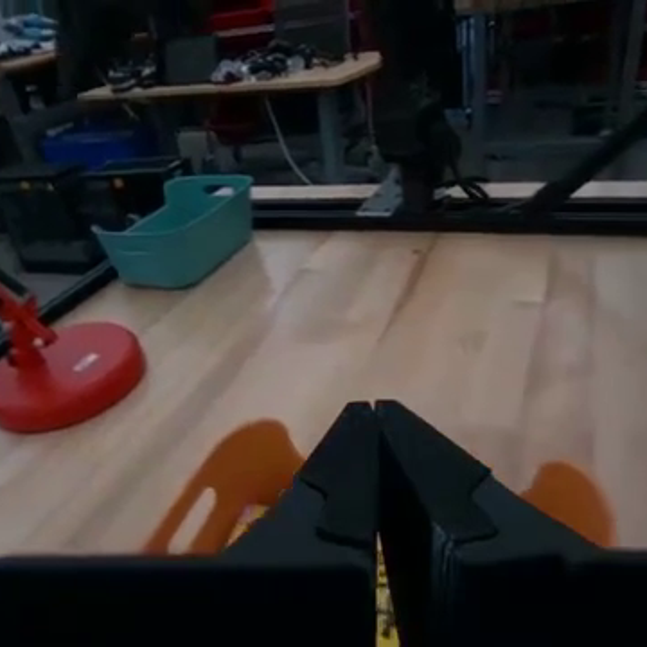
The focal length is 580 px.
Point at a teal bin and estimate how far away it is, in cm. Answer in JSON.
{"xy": [182, 241], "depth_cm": 68.3}
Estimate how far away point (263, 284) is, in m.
0.69
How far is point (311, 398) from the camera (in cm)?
48.8
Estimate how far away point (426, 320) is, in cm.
56.6
